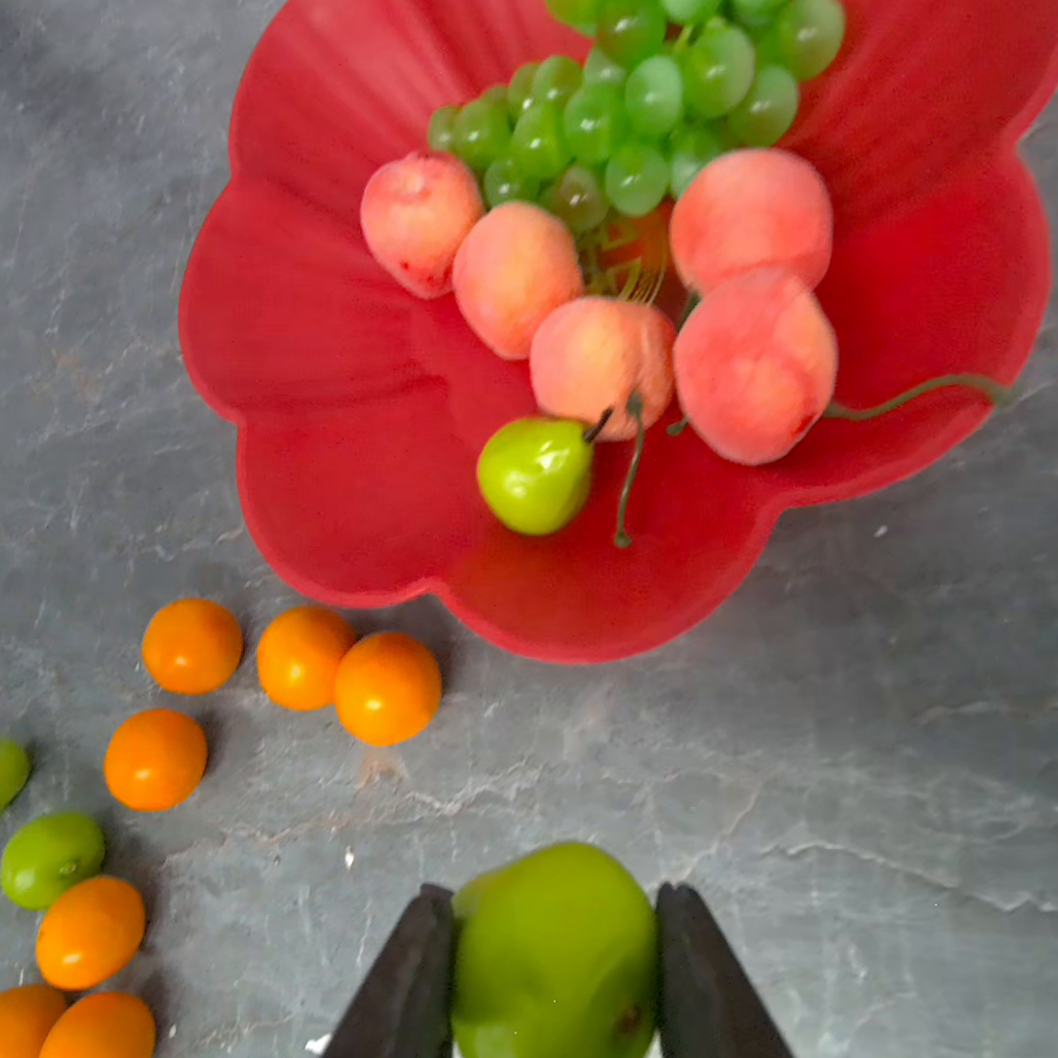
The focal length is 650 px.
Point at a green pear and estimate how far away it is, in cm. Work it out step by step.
Pixel: (553, 988)
Opposite edges: (452, 985), (657, 991)
Apparent span = sqrt((657 - 452)**2 + (991 - 985)**2) = 205 px
Real span ~ 2.6 cm
Depth = focal length * real span / apparent span = 650 * 2.6 / 205 = 8.2 cm
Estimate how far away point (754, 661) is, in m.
0.187
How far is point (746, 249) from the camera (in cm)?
16.4
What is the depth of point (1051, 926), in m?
0.154
